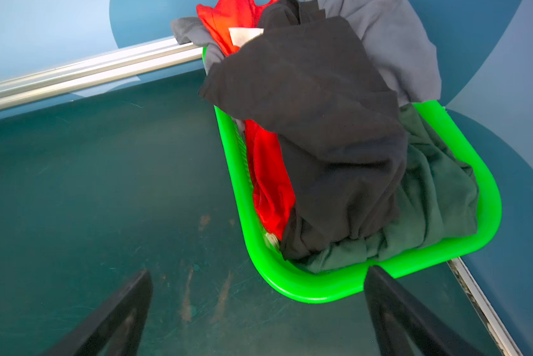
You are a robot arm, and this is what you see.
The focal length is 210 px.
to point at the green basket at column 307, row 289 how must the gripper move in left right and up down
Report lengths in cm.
Shift it 5.4cm to the right and 9.6cm down.

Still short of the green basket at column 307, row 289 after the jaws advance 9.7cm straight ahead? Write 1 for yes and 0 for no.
0

